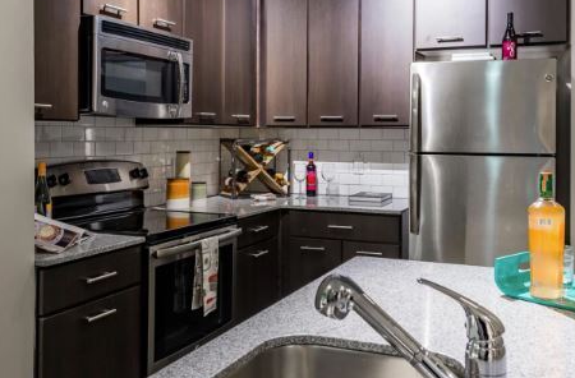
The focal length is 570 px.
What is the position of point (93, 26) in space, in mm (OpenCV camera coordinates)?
(-784, -667, 2327)

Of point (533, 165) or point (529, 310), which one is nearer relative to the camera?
point (529, 310)

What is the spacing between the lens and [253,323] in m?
1.29

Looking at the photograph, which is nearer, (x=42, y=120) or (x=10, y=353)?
(x=10, y=353)

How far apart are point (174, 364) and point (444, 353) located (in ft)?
1.62

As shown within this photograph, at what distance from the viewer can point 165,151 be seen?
11.0 feet

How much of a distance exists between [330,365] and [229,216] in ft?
5.59

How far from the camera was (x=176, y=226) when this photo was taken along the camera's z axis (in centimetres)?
250

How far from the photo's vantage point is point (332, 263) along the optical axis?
317 cm

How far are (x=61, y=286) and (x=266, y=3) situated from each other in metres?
2.25

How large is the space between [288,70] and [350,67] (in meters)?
0.41

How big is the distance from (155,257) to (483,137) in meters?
1.62

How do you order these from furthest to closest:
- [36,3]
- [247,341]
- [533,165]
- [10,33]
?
1. [533,165]
2. [36,3]
3. [10,33]
4. [247,341]

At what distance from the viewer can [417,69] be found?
287 cm

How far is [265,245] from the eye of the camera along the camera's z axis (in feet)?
10.3

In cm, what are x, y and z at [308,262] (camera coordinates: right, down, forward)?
(12, 40, 323)

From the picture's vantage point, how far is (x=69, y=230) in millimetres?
2170

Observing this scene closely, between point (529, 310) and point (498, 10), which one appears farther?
point (498, 10)

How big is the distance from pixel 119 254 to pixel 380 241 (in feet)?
4.67

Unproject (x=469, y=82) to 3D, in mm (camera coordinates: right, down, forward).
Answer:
(902, -529, 2750)

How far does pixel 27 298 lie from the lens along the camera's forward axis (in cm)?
187

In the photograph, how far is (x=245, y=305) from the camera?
9.82 feet

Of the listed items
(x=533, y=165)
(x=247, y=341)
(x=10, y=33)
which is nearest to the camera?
(x=247, y=341)
